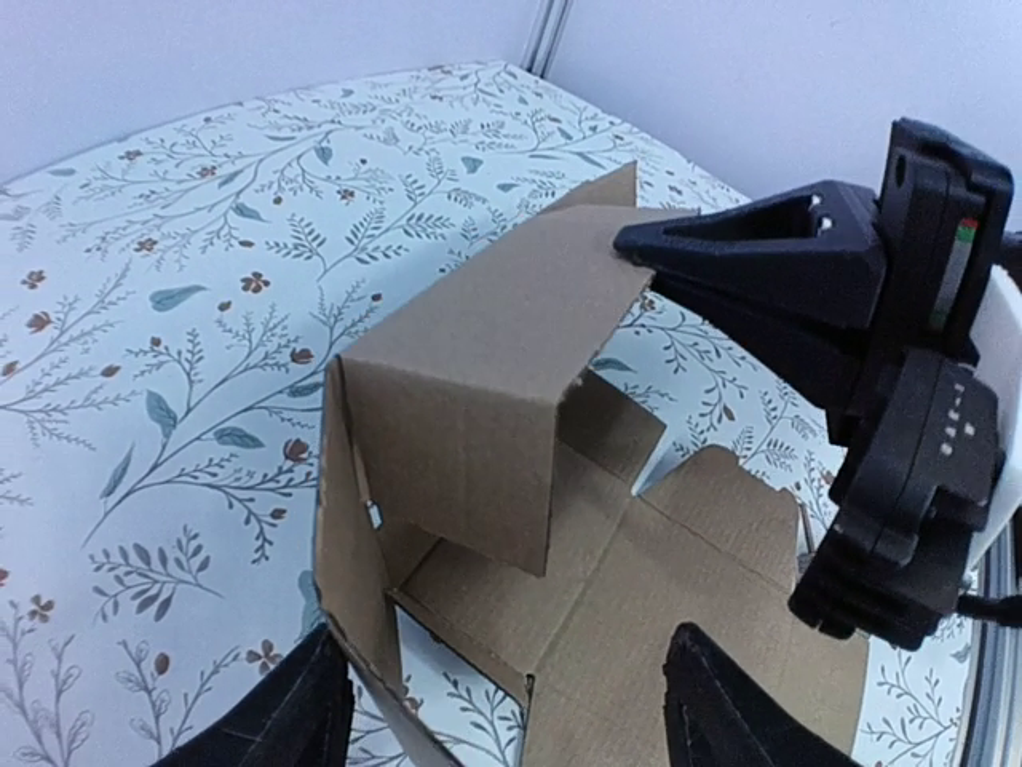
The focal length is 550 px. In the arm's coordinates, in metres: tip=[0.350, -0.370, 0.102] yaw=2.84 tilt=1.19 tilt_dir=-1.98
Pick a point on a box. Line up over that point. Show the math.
Box: at (499, 456)
Going straight down, the gripper lands at: (432, 713)
Error right in the picture ~ -0.005 m, ignoring height (the point only appears right of the landing spot because of the viewpoint)
Error up in the picture ~ 0.039 m
Picture right, in the arm's axes = (cos(yaw), sin(yaw)) = (cos(2.84), sin(2.84)) = (-0.955, 0.297)
Picture up, in the arm's axes = (-sin(yaw), cos(yaw)) = (-0.297, -0.955)
Move = error right * picture right + error up * picture up = -0.005 * (-0.955, 0.297) + 0.039 * (-0.297, -0.955) = (-0.007, -0.039) m
New position = tip + move = (0.350, -0.370) + (-0.007, -0.039) = (0.343, -0.409) m
Length of the move = sqrt((-0.007)**2 + (-0.039)**2) = 0.040 m
Lined up already (within 0.02 m)? 0.040 >= 0.02, so no
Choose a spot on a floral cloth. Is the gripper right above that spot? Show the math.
Floral cloth: at (189, 264)
Going straight down, the gripper lands at: (432, 713)
Error right in the picture ~ -0.161 m
Error up in the picture ~ 0.203 m
Picture right, in the arm's axes = (cos(yaw), sin(yaw)) = (cos(2.84), sin(2.84)) = (-0.955, 0.297)
Picture up, in the arm's axes = (-sin(yaw), cos(yaw)) = (-0.297, -0.955)
Move = error right * picture right + error up * picture up = -0.161 * (-0.955, 0.297) + 0.203 * (-0.297, -0.955) = (0.093, -0.242) m
New position = tip + move = (0.350, -0.370) + (0.093, -0.242) = (0.443, -0.612) m
Length of the move = sqrt(0.093**2 + (-0.242)**2) = 0.259 m
Lined up (within 0.02 m)? 0.259 >= 0.02, so no
